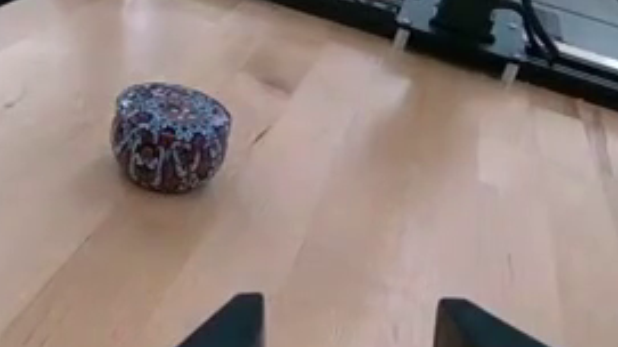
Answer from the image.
Query: What would you say the width of the patterned tin at (172, 135) is?
Result: 58 millimeters.
Query: Let me know the depth of the patterned tin at (172, 135).
Result: 370 millimeters.
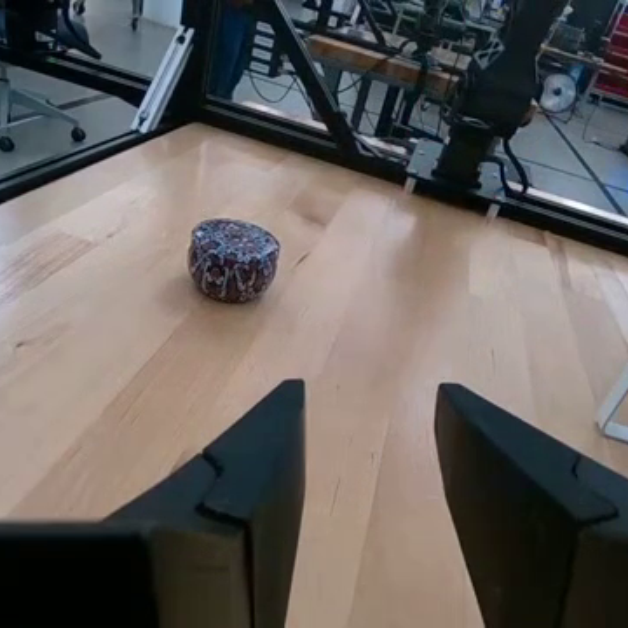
Query: What would you say the width of the purple patterned tin at (234, 259) is?
Result: 58 millimeters.
Query: Let me know the depth of the purple patterned tin at (234, 259).
Result: 370 millimeters.
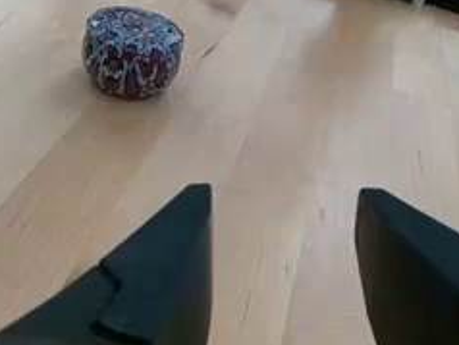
Query: What would you say the width of the tin at (134, 51) is?
Result: 60 millimeters.
Query: Let me know the depth of the tin at (134, 51).
Result: 370 millimeters.
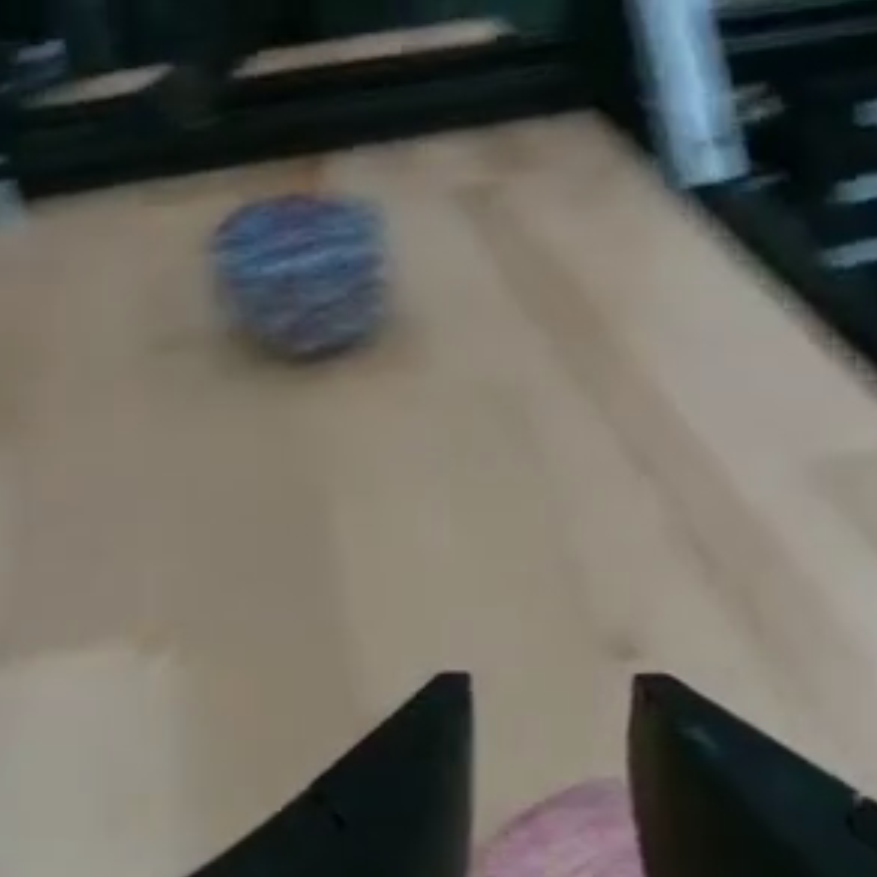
Query: What would you say the width of the blue-purple tin at (303, 273) is?
Result: 63 millimeters.
Query: Let me know the depth of the blue-purple tin at (303, 273).
Result: 329 millimeters.
